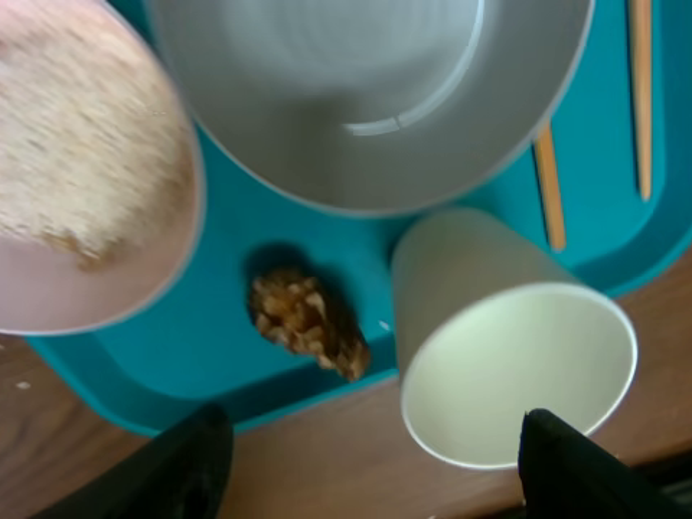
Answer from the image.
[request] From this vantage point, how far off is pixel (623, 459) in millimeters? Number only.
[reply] 303
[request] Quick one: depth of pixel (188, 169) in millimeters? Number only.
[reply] 173
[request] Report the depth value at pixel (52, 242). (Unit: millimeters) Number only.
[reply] 185
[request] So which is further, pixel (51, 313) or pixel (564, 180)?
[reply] pixel (564, 180)
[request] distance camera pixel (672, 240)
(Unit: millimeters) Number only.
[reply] 208
